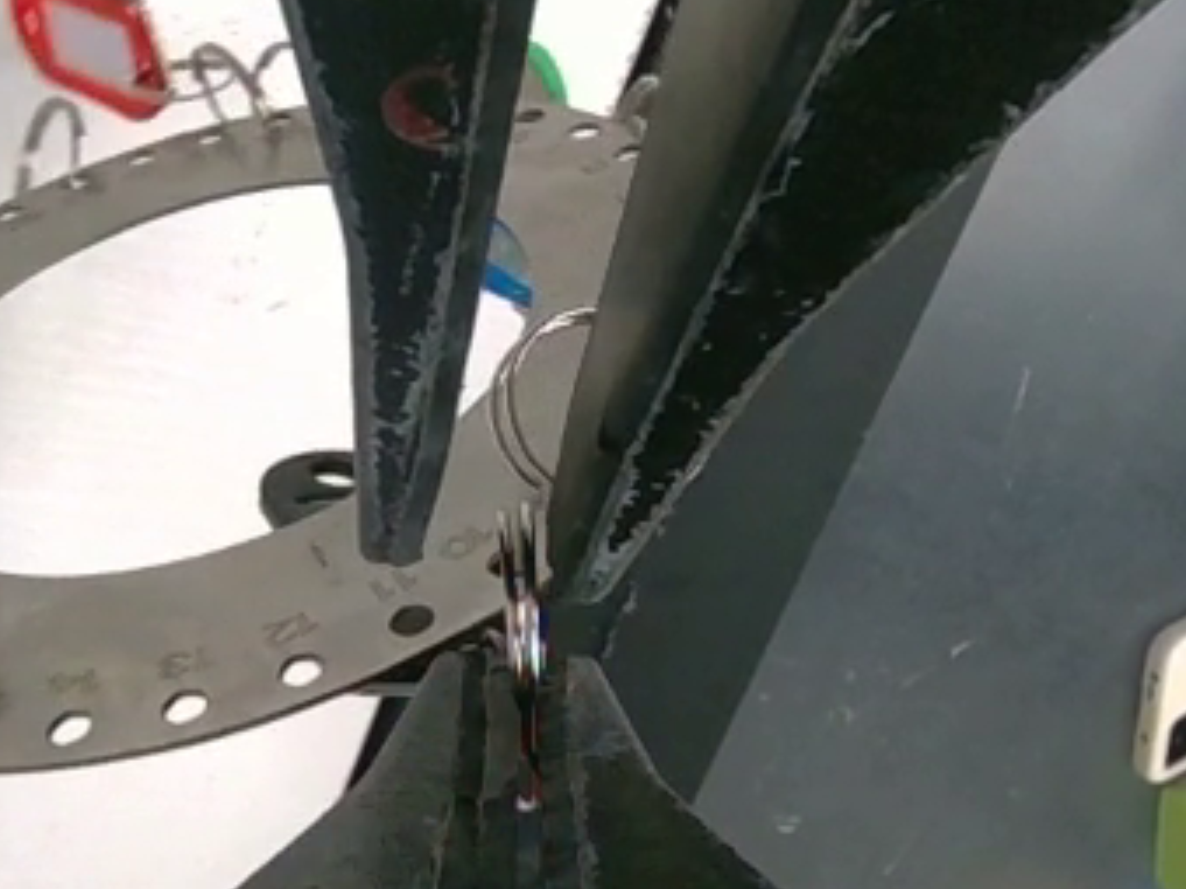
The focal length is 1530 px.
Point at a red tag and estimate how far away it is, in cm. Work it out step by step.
Location: (89, 43)
Opposite edges: (12, 6), (165, 75)
Span in the image = √((165 - 12)² + (75 - 6)²) = 168 px
Physical span ≈ 3.3 cm
Depth = focal length · physical span / span in the image = 1530 · 3.3 / 168 = 30.1 cm
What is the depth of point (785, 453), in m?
0.467
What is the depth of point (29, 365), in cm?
34.2
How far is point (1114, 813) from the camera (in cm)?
66.5
